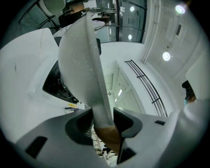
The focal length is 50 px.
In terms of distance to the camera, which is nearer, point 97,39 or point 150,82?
point 97,39

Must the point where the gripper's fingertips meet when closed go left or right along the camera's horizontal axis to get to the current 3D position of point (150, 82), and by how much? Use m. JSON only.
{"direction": "right", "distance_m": 2.482}

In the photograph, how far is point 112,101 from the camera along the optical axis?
6163 millimetres

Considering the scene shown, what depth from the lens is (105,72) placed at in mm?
3700

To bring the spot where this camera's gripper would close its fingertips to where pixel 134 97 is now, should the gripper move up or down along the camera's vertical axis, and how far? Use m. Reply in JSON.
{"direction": "down", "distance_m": 0.684}

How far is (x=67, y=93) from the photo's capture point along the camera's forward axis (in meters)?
0.216

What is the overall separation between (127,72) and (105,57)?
1.558m

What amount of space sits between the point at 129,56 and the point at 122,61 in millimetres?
714

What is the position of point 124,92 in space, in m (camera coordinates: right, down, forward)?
(1.389, 0.613, 3.290)

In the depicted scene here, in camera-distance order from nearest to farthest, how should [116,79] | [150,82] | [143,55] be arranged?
[150,82] < [143,55] < [116,79]

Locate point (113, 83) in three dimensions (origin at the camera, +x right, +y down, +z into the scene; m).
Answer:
(0.966, -0.082, 5.217)

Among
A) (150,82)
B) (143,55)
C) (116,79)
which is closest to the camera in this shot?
(150,82)

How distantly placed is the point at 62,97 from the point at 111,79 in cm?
478.5

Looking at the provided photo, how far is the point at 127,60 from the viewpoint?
10.530 feet

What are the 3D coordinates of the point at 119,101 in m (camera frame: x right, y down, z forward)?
(1.643, 1.933, 5.021)

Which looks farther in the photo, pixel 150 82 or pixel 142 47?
pixel 142 47

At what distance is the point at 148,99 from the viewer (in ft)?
5.203

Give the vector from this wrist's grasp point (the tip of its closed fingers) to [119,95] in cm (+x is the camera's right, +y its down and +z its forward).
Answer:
(120.5, 87.1, 375.4)

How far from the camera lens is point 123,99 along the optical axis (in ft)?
12.944

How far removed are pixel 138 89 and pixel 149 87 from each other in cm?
82.4

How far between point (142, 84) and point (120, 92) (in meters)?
1.669

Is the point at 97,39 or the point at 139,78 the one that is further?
the point at 139,78

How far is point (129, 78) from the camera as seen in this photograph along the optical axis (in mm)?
2205

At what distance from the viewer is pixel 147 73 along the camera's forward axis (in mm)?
2536

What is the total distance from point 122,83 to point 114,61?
169.9 cm

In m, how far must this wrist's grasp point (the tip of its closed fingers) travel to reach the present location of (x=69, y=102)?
0.200

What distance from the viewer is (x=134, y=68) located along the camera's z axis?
9.066 ft
